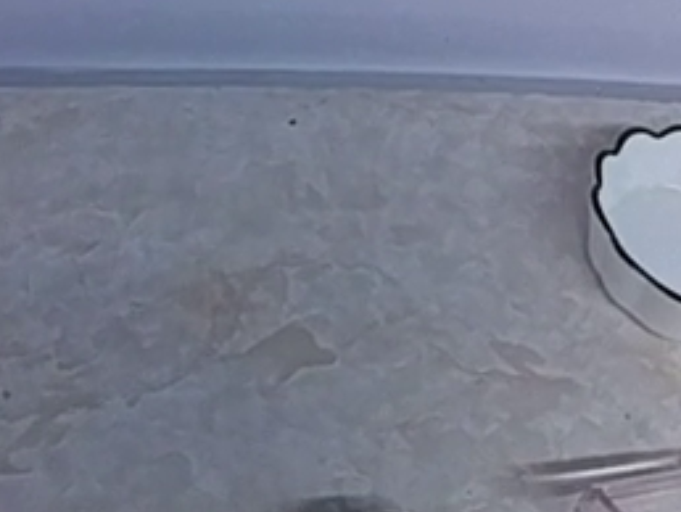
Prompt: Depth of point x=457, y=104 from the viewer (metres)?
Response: about 0.574 m

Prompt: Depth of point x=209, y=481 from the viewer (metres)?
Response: about 0.393 m

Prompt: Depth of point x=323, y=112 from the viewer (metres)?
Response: about 0.553 m

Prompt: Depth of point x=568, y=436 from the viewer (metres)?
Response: about 0.429 m

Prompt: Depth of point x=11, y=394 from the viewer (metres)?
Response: about 0.405 m

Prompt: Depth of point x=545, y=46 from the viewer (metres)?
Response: about 0.616 m

